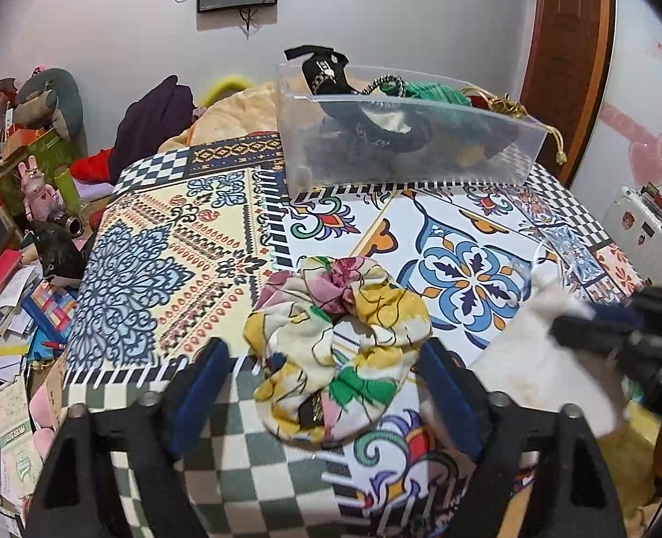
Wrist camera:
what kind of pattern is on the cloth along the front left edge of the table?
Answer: it has a green and cream checkered pattern there.
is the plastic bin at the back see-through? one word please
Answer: yes
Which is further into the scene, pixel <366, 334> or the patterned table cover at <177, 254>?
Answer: patterned table cover at <177, 254>
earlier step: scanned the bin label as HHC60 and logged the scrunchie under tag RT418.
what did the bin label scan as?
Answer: the bin label scanned as HHC60.
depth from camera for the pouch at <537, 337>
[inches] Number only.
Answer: 4.4
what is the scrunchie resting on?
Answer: the scrunchie is resting on the patterned cloth covering the table.
